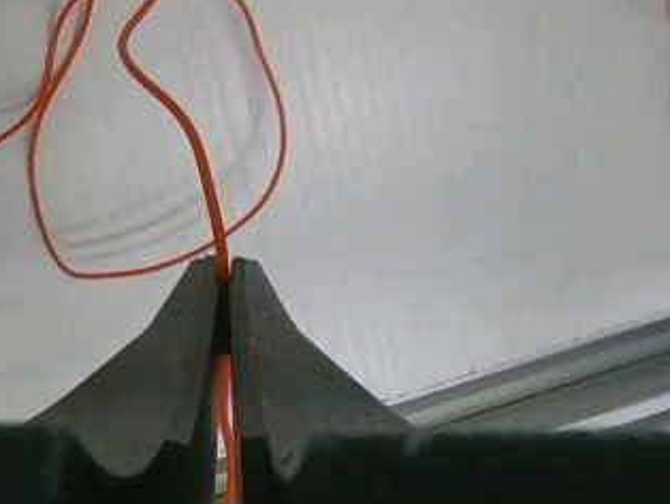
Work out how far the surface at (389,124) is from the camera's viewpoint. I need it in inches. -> 11.0 inches
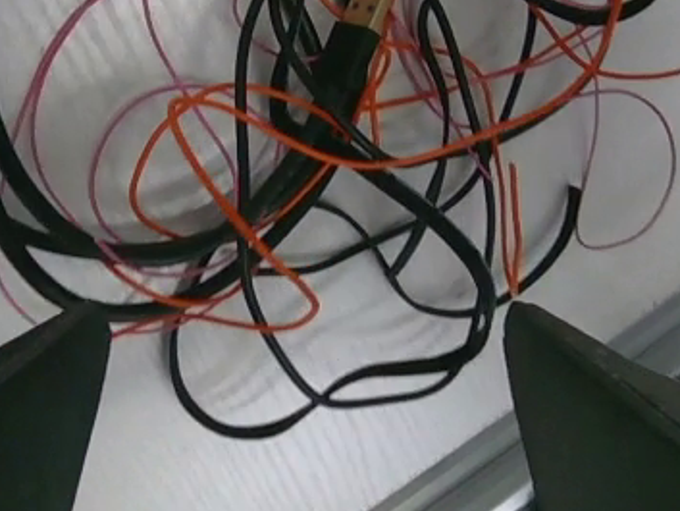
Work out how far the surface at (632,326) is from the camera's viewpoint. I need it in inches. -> 13.5 inches
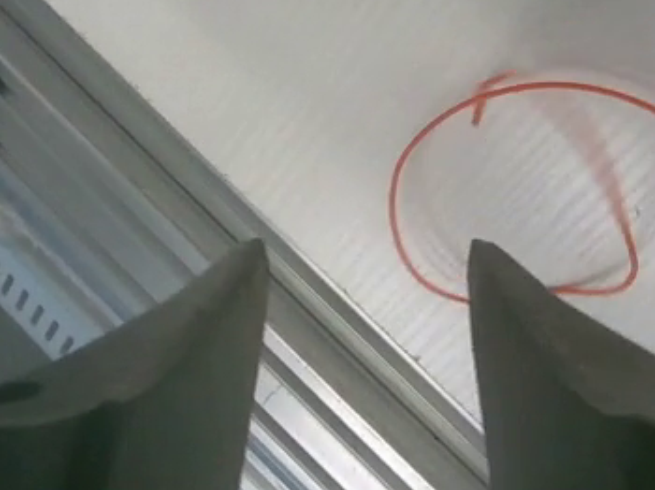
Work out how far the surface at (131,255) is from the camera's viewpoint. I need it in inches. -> 13.0 inches
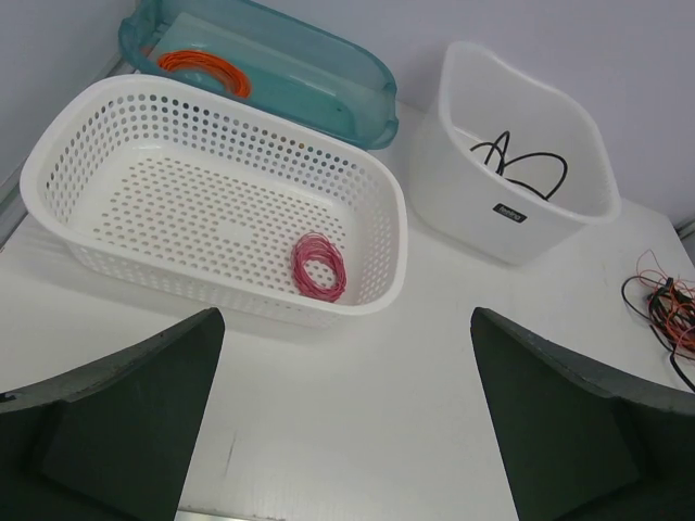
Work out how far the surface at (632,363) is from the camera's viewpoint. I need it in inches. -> 25.4 inches
